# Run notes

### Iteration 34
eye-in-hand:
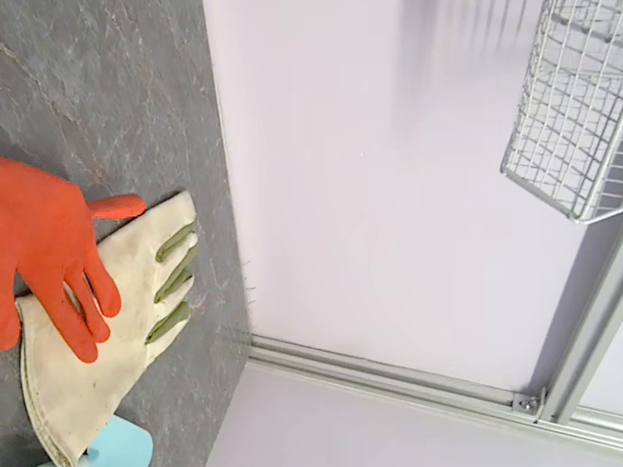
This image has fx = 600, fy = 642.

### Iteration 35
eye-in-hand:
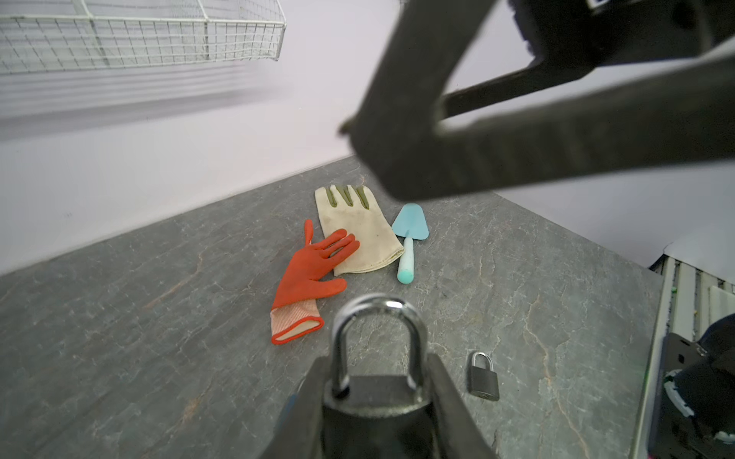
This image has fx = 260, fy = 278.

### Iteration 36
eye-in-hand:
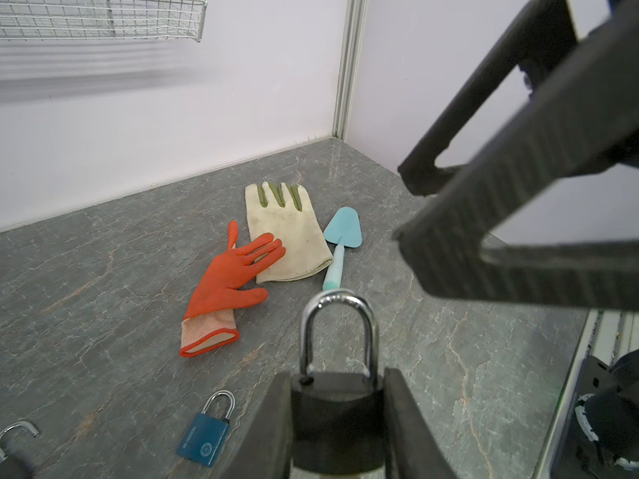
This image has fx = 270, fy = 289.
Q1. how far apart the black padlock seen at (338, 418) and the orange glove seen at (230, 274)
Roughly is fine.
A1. Just about 34 centimeters.

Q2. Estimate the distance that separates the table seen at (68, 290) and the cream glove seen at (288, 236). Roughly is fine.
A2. Looks like 32 centimeters.

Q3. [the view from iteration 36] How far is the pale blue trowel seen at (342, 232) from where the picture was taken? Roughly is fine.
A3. Roughly 50 centimeters.

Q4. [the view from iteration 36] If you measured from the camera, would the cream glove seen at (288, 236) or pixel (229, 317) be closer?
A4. Pixel (229, 317) is the nearer one.

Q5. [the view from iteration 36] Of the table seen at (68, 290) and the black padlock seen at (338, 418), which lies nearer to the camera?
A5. That would be the black padlock.

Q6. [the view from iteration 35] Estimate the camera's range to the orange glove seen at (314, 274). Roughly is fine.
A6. The depth is 39 centimeters.

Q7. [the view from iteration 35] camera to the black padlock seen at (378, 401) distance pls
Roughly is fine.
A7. About 7 centimeters from the camera.

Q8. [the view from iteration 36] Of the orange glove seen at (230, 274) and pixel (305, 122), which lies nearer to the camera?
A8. The closer one is the orange glove seen at (230, 274).

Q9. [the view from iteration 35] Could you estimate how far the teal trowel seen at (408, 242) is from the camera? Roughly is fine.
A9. Close to 47 centimeters.

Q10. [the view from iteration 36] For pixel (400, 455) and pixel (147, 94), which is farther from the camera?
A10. Pixel (147, 94) is further.

